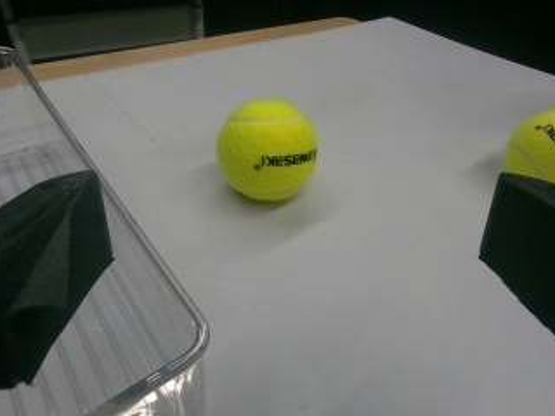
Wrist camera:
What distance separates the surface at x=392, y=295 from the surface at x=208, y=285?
about 14.8 cm
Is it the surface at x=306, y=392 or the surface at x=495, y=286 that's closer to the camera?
the surface at x=306, y=392
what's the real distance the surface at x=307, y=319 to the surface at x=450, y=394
about 10.5 cm
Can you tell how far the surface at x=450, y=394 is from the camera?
about 24.6 cm
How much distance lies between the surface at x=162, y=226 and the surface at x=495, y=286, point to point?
about 29.1 cm
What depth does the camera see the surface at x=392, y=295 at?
about 30.2 cm
